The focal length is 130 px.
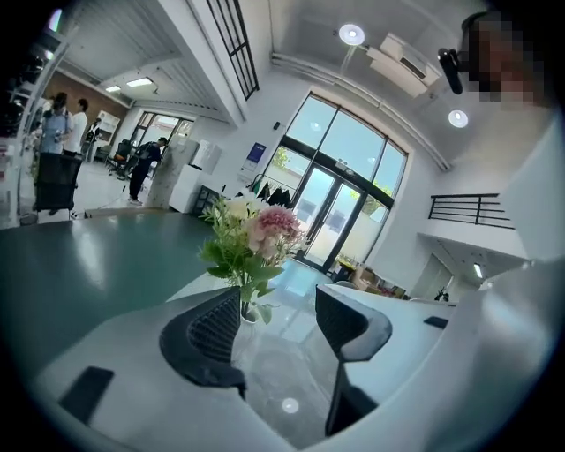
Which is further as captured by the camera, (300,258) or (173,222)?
(300,258)

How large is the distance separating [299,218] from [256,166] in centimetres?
169.2

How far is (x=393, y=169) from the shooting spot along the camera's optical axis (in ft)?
10.891

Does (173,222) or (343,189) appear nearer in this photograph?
(173,222)

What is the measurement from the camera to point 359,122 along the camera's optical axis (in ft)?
10.407

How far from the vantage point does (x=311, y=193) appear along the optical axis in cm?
340.3

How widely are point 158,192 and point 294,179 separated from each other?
3.507 metres

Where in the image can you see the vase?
[251, 312]

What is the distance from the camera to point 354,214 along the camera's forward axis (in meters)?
3.429

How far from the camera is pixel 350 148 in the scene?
3.259 meters

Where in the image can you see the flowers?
(257, 234)

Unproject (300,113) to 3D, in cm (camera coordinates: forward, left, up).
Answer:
(315.6, -54.9, 316.6)

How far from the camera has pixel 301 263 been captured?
3517 millimetres

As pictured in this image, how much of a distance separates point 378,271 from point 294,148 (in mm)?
4050

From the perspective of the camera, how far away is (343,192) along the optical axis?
3402 millimetres

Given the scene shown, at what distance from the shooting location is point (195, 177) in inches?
100.11

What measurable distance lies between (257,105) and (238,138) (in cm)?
108.6

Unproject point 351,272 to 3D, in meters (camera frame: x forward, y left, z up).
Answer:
(3.250, -1.900, -1.307)
